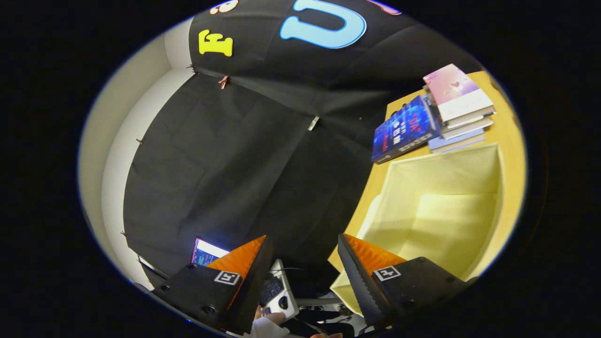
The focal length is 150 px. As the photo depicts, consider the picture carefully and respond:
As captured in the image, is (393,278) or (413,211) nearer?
(393,278)

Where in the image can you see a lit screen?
(206, 251)

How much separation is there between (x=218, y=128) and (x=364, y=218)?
94.0 cm

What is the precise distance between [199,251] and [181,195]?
1.291 feet

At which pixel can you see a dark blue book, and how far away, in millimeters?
(404, 131), 365 millimeters

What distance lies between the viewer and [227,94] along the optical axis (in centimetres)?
82.7

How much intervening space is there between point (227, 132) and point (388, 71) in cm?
91.5

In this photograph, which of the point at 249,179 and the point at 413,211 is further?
the point at 249,179

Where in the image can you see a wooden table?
[509, 140]

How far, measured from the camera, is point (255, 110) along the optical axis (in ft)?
2.81

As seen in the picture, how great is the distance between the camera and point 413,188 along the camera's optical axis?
0.835 feet

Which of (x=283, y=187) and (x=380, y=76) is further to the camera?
(x=283, y=187)

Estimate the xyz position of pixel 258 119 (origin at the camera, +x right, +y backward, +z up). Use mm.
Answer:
(-282, -854, 385)

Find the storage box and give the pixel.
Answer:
(446,178)

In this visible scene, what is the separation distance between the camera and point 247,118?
2.762 feet

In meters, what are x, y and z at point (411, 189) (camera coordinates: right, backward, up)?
(0.209, -0.251, -0.032)

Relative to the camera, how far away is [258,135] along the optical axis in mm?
841

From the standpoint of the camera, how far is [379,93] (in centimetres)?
58.7

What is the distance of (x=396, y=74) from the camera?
0.41 metres

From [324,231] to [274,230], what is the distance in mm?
294

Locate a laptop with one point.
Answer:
(277, 291)

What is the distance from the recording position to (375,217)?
0.703 ft
